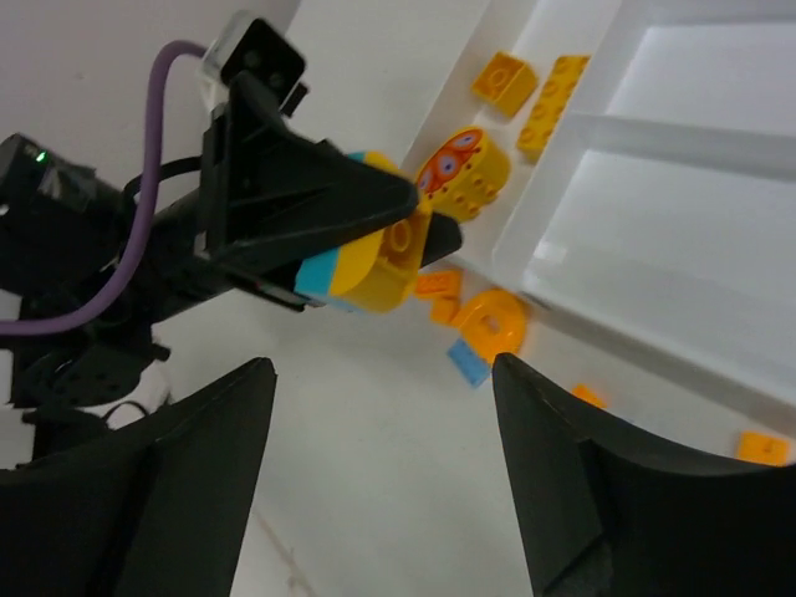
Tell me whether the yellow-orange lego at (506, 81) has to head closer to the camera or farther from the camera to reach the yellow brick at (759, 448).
closer
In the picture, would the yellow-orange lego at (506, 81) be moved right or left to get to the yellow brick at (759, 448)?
right
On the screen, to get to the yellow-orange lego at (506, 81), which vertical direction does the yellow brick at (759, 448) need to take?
up
